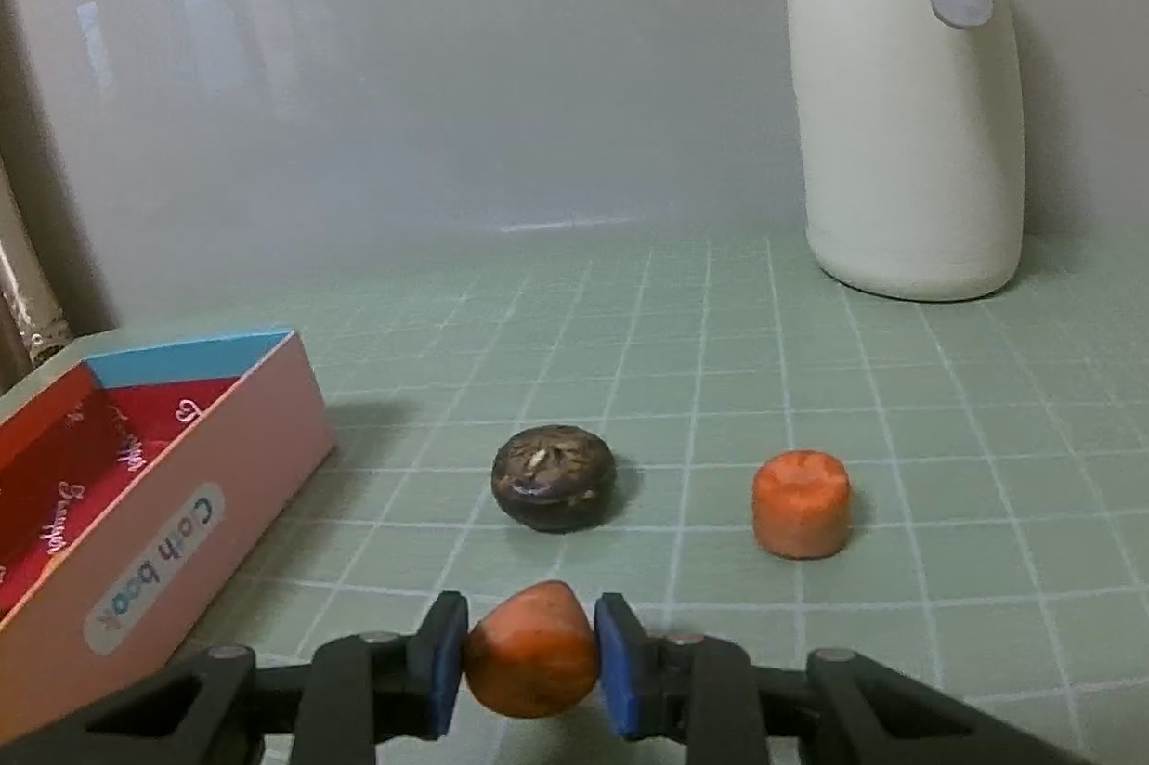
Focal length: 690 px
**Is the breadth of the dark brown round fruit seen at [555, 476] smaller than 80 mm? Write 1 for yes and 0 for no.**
1

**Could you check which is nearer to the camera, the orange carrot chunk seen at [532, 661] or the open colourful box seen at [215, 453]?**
The orange carrot chunk.

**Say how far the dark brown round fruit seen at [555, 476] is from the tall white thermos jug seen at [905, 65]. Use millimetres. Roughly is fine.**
Approximately 244 mm.

